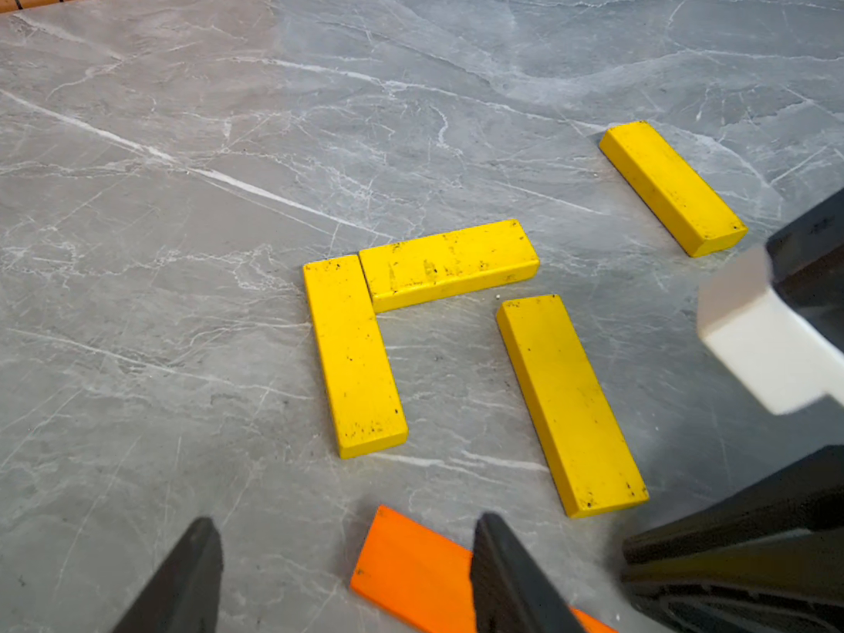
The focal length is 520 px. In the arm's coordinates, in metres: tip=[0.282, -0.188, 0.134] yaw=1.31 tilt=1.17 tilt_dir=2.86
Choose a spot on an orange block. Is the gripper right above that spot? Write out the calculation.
Orange block: at (409, 577)
Where the gripper would land: (337, 627)
Offset right in the picture ≈ 0.025 m
Offset up in the picture ≈ 0.012 m
Picture right, in the arm's axes = (cos(yaw), sin(yaw)) = (cos(1.31), sin(1.31)) = (0.258, 0.966)
Picture up, in the arm's axes = (-sin(yaw), cos(yaw)) = (-0.966, 0.258)
Move = offset right × picture right + offset up × picture up = 0.025 × (0.258, 0.966) + 0.012 × (-0.966, 0.258) = (-0.005, 0.027) m
Goal = tip + move = (0.282, -0.188) + (-0.005, 0.027) = (0.277, -0.161) m
Distance to move = √((-0.005)² + 0.027²) = 0.027 m
Lined up (within 0.02 m)? 0.027 ≥ 0.02, so no
